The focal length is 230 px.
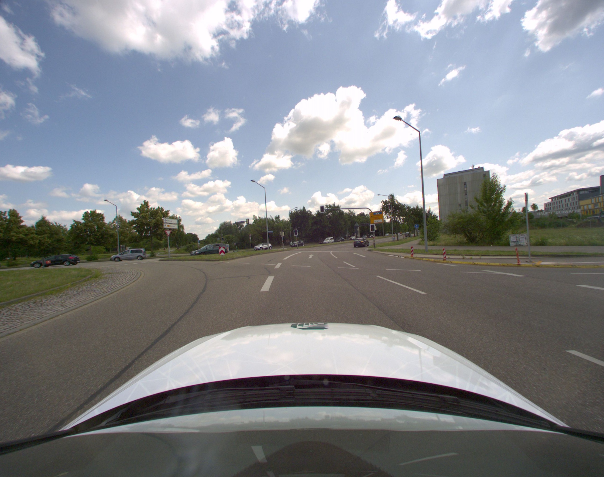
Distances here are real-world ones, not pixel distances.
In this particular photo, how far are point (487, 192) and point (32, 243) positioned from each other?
212ft

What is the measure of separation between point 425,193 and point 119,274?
21.1m

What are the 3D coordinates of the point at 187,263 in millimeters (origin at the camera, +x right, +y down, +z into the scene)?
(-9928, 2205, 18956)

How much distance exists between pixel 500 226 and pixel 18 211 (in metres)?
67.8

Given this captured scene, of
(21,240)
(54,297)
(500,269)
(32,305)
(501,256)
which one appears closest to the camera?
(32,305)

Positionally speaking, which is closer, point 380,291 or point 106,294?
point 380,291

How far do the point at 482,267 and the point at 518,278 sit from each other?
2.58m

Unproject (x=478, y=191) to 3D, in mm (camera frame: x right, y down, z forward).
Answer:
(16403, -4331, 21559)

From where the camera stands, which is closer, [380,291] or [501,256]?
[380,291]

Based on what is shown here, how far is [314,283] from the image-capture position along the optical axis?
766 centimetres

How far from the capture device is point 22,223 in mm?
38368

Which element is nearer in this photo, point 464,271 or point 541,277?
point 541,277

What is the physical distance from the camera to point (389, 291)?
600cm

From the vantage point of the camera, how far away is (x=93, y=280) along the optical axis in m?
10.4

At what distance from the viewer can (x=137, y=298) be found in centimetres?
659

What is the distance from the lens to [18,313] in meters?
5.26

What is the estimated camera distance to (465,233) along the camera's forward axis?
73.9ft

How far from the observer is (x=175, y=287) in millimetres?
8235

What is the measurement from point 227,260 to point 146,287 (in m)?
11.8

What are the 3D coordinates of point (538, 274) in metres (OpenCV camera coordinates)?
(7.60, 1.22, 7.38)

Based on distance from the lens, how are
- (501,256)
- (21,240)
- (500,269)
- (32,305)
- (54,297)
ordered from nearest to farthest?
(32,305), (54,297), (500,269), (501,256), (21,240)

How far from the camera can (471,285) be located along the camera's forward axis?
20.9ft

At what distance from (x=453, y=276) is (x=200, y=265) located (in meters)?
15.6
